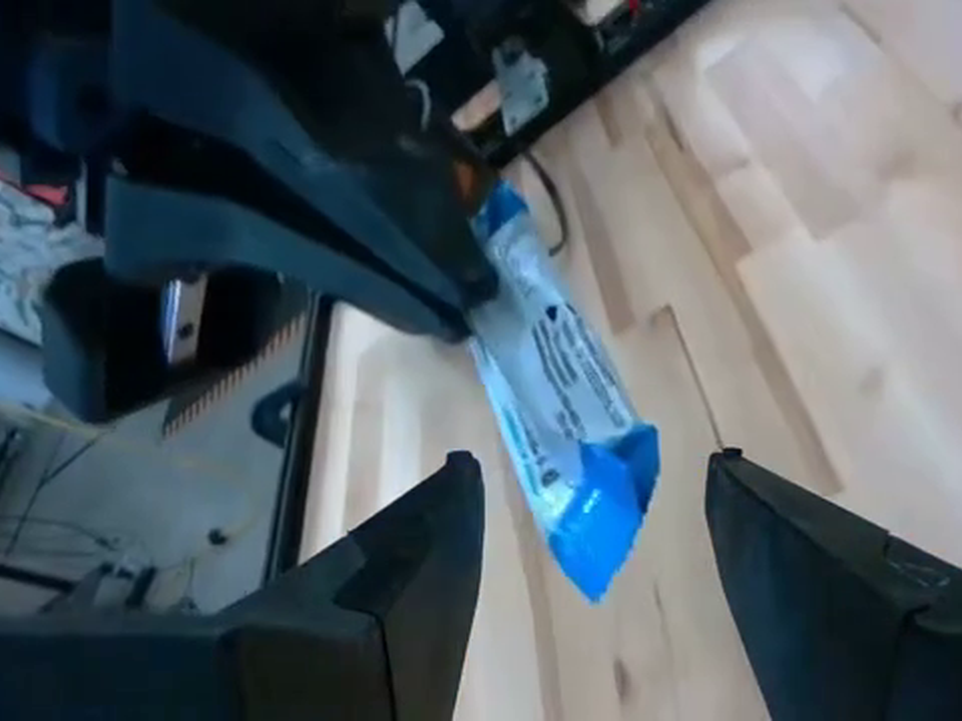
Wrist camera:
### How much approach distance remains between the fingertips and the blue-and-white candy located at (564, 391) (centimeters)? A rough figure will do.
About 1 cm

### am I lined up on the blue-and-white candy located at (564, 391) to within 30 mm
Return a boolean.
True

